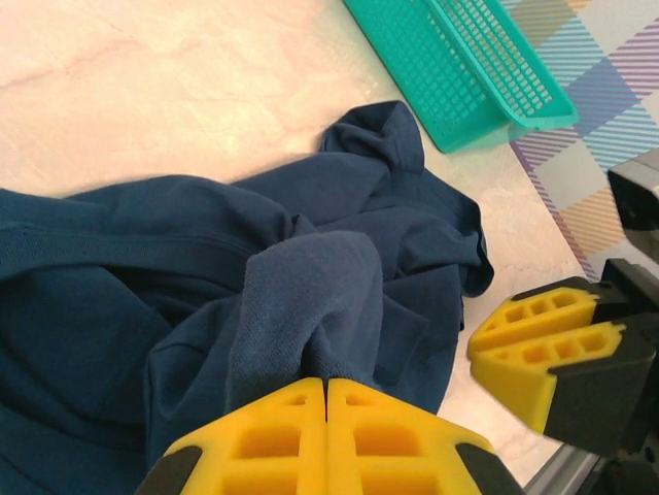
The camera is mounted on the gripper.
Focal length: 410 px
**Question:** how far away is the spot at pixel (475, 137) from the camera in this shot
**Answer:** It's 0.471 meters away.

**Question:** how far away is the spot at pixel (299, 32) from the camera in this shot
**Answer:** It's 0.459 meters away.

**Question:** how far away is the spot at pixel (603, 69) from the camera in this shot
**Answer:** It's 0.621 meters away.

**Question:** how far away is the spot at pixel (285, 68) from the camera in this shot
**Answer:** It's 0.413 meters away.

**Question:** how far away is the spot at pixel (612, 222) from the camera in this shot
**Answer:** It's 0.635 meters away.

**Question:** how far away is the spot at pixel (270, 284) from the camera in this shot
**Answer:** It's 0.100 meters away.

